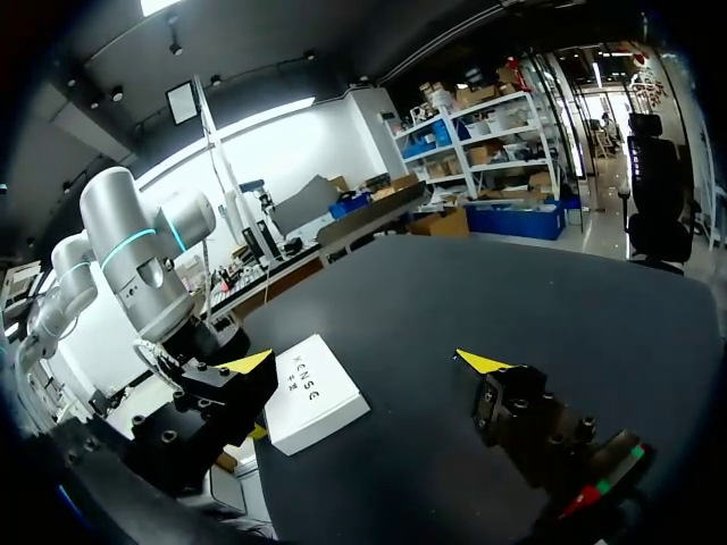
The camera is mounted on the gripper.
[request] If you measured straight from point (x=453, y=219) to point (x=423, y=136) with a ruler, what would you get?
a: 3 ft
b: 1 ft
c: 6 ft
[reply] c: 6 ft
[request] Let me know how far beyond point (x=465, y=112) point (x=515, y=183) sits along the viewing direction. (in feet)
[reply] 1 ft
[request] I'd like the distance from the camera to point (x=453, y=219).
a: 7 ft
b: 4 ft
c: 3 ft
d: 2 ft
[reply] a: 7 ft
[request] How far into the scene is point (x=423, y=136), counting from the camera?
a: 10 ft
b: 17 ft
c: 28 ft
d: 6 ft
[reply] a: 10 ft
[request] Tell which is farther away: point (x=356, y=196) or point (x=228, y=176).
a: point (x=356, y=196)
b: point (x=228, y=176)
[reply] a: point (x=356, y=196)
